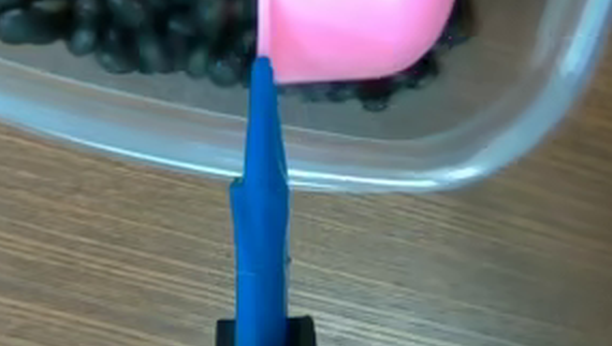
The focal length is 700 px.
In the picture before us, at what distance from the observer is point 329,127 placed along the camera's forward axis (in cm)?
17.1

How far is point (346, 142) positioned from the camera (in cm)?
15.2

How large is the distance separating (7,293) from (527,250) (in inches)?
6.83

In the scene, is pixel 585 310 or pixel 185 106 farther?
pixel 585 310

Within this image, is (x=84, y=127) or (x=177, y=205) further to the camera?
(x=177, y=205)

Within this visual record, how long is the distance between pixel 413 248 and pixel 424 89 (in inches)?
3.03

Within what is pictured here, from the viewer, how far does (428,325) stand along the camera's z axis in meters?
0.248

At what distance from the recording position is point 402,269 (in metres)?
0.240

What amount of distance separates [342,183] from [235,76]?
3.7cm

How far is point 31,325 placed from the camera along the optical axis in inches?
8.49

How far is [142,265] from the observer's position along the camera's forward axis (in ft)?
0.716

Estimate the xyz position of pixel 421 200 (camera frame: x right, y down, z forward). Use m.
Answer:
(0.038, 0.009, 0.234)

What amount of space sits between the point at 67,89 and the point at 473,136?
87 mm

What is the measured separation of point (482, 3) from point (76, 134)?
0.106 metres

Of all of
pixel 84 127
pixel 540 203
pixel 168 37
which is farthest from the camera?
pixel 540 203

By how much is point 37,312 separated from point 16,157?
5.0cm

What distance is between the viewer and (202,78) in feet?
0.533

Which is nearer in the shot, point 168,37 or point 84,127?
point 84,127

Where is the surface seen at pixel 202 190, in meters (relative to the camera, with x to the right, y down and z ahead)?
(-0.032, 0.005, 0.216)

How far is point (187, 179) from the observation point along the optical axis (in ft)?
0.700

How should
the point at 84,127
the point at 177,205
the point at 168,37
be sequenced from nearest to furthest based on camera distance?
the point at 84,127, the point at 168,37, the point at 177,205

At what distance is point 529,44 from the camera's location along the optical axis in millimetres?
157

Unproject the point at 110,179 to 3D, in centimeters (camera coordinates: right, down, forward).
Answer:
(-5.9, 0.2, 20.8)
